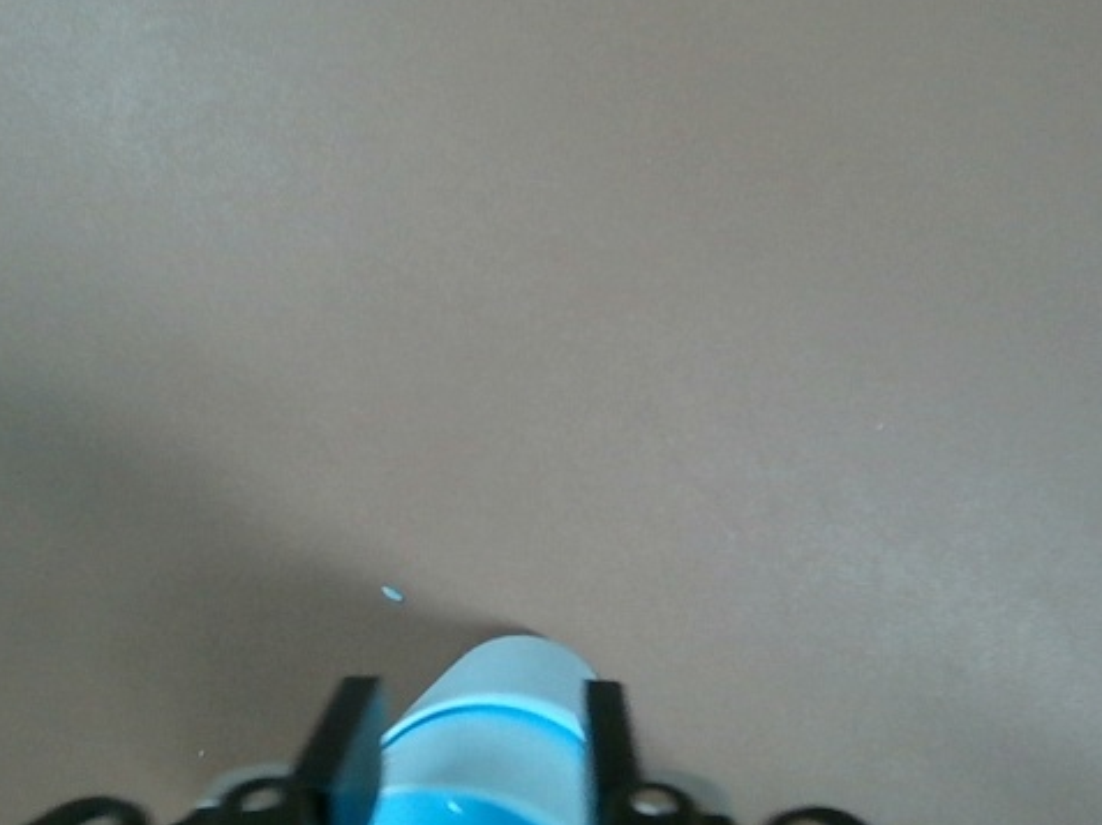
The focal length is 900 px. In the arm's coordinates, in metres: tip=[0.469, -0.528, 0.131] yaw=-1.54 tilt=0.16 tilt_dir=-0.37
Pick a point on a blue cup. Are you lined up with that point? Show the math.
Blue cup: pixel (484, 782)
Going straight down, the gripper lands at: (480, 762)
Offset right in the image ≈ 0.000 m
Offset up in the image ≈ 0.002 m
Image right, in the arm's axes = (cos(yaw), sin(yaw)) = (cos(-1.54), sin(-1.54)) = (0.031, -1.000)
Image up, in the arm's axes = (-sin(yaw), cos(yaw)) = (1.000, 0.031)
Move = offset right · image right + offset up · image up = 0.000 · (0.031, -1.000) + 0.002 · (1.000, 0.031) = (0.002, 0.000) m
Target = tip + move = (0.469, -0.528) + (0.002, 0.000) = (0.471, -0.528) m
Length of the move = √(0.002² + 0.000²) = 0.002 m
Lined up (within 0.02 m)? 0.002 < 0.02, so yes
